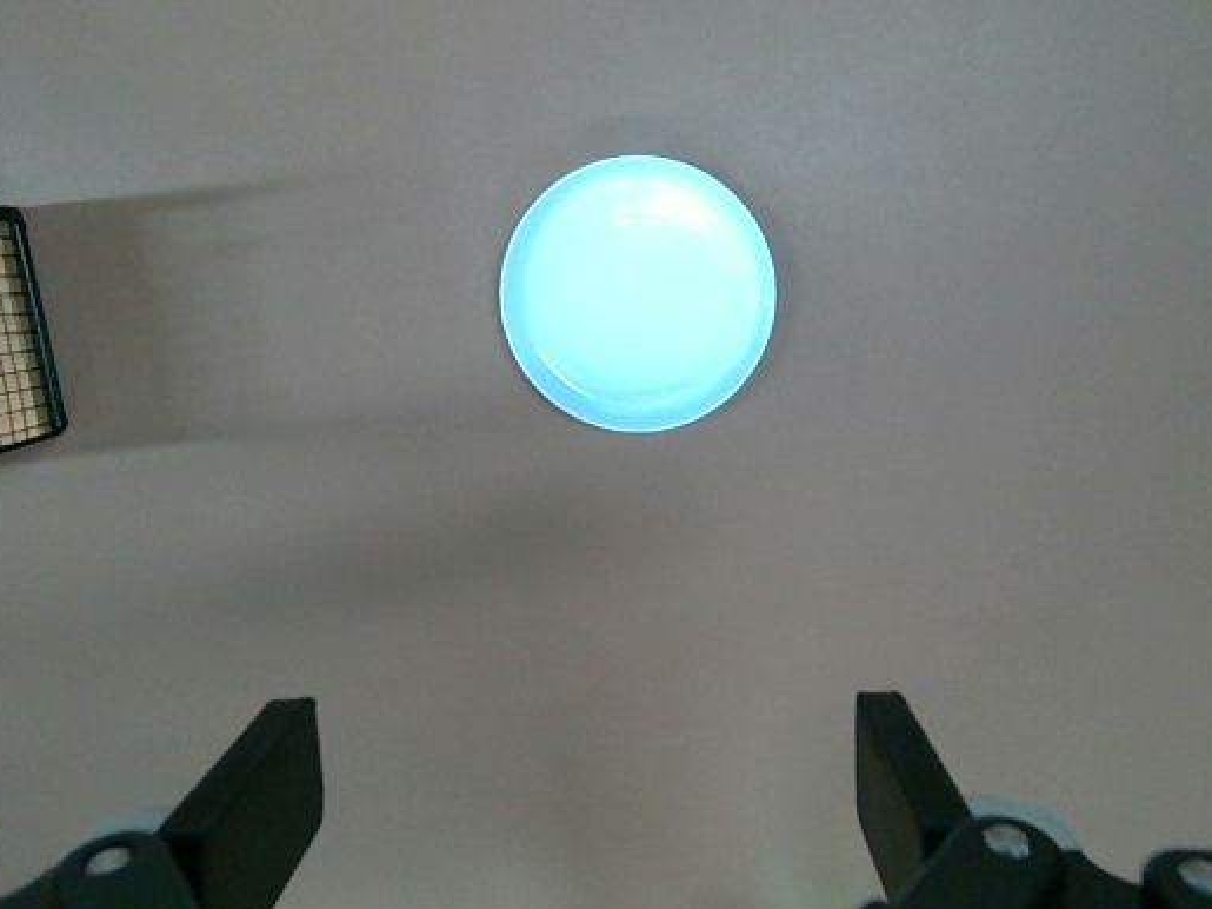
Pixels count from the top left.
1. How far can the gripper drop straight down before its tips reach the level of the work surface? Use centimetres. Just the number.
47.3
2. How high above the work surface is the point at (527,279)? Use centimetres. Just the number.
0.0
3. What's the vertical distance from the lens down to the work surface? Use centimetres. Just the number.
62.6
